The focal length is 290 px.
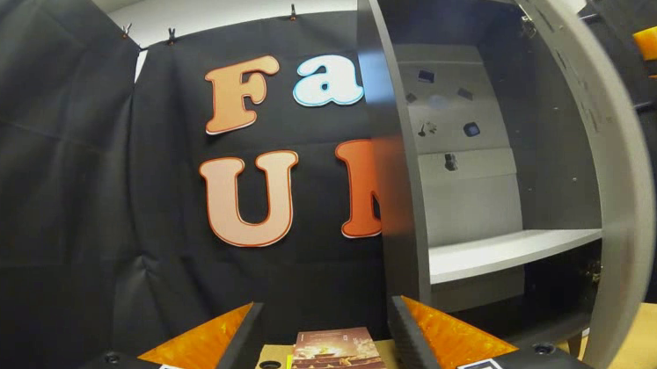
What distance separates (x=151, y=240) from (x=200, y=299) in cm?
26.7

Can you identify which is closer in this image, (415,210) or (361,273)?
(415,210)

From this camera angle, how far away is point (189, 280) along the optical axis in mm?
787

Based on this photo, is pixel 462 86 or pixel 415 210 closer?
pixel 415 210

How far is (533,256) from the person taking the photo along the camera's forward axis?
12.30 inches

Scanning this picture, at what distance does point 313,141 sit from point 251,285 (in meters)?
0.51

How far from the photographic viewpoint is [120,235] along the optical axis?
26.85 inches

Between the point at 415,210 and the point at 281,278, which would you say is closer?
the point at 415,210

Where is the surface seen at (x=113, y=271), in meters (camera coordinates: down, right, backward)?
(0.299, -0.624, -0.604)

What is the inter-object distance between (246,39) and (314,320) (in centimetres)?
112.7

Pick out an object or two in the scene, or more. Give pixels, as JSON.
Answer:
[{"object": "grey cabinet", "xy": [395, 147]}]

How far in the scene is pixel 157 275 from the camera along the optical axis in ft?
2.41

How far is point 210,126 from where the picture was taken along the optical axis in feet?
2.71

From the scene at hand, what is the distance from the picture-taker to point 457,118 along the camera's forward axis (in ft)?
2.07

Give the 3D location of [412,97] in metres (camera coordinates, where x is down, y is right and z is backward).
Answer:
(-0.245, 0.214, -0.654)

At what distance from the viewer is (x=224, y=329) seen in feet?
0.37

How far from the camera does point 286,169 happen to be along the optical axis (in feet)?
2.55

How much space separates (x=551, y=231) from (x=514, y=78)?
40.8cm
